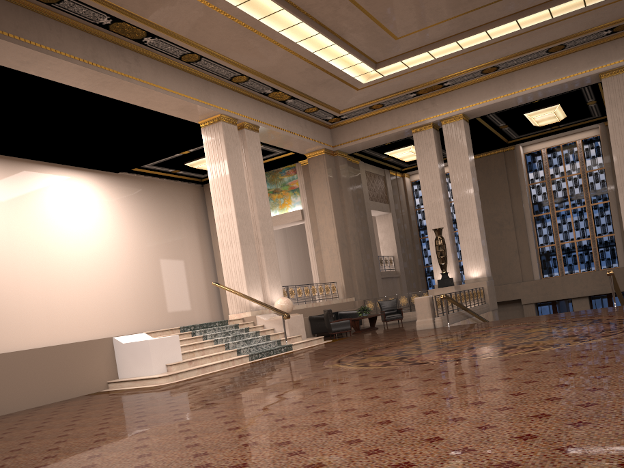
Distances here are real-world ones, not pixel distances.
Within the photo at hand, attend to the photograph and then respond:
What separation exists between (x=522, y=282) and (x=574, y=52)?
983 cm

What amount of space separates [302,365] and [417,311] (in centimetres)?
556

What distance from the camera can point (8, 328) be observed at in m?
15.9

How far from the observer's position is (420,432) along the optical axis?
3907 millimetres

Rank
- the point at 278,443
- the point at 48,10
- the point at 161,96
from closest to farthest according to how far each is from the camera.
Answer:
1. the point at 278,443
2. the point at 48,10
3. the point at 161,96

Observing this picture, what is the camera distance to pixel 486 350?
321 inches

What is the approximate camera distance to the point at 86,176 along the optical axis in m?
19.4

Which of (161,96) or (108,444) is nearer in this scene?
(108,444)

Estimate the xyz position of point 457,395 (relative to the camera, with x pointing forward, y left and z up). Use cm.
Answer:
(507, -126, -139)

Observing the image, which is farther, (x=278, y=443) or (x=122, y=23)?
(x=122, y=23)

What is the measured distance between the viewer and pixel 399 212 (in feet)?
87.9

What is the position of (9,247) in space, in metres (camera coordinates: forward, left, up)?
(16.54, 8.21, -0.39)

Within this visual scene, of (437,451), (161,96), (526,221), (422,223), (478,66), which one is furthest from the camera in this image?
(422,223)

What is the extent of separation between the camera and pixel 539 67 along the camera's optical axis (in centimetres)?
1855

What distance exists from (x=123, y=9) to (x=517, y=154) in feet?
58.5

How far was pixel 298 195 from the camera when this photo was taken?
22.8 m

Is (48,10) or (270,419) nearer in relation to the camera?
(270,419)

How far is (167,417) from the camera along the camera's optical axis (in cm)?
639

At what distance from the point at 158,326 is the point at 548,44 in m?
15.0

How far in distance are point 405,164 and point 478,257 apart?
832cm

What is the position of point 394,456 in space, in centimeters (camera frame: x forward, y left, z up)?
(340, -48, -130)

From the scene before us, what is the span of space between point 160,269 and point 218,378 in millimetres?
11908

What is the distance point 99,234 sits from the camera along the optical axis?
19.3m
